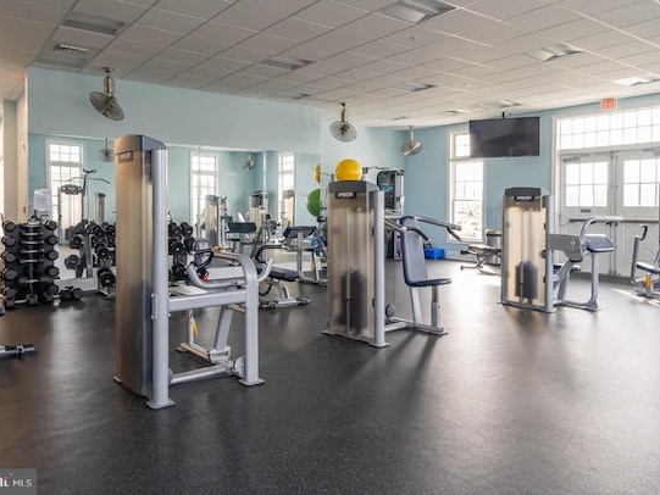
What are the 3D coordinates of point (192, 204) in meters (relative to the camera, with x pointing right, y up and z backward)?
(-2.10, 0.66, -8.80)

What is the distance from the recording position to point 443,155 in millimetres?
12534

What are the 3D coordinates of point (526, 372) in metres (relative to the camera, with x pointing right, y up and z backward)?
(1.38, -0.88, -3.99)

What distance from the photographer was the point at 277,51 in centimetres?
667

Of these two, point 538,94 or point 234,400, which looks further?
point 538,94

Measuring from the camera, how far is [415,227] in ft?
17.0

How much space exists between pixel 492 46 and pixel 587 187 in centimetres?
469

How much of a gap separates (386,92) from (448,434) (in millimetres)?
6855

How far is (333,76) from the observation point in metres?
7.87

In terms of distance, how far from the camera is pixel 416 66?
287 inches

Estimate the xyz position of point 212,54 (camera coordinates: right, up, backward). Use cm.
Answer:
(-138, 229, -682)

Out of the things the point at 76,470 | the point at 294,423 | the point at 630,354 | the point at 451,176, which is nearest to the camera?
the point at 76,470

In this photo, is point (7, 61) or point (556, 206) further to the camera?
point (556, 206)

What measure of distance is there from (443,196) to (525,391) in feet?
30.4

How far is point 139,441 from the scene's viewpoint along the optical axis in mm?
2845

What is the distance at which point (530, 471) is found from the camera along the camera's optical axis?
249cm

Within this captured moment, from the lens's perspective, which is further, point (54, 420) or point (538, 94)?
point (538, 94)

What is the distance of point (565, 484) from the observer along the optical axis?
2.35 metres

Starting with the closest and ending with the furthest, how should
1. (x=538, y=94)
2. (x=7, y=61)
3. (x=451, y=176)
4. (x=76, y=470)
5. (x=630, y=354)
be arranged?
1. (x=76, y=470)
2. (x=630, y=354)
3. (x=7, y=61)
4. (x=538, y=94)
5. (x=451, y=176)

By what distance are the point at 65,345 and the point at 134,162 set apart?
2174 mm

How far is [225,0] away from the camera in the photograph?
507 cm

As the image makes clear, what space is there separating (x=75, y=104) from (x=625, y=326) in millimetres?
7280

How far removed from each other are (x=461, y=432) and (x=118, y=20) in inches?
196
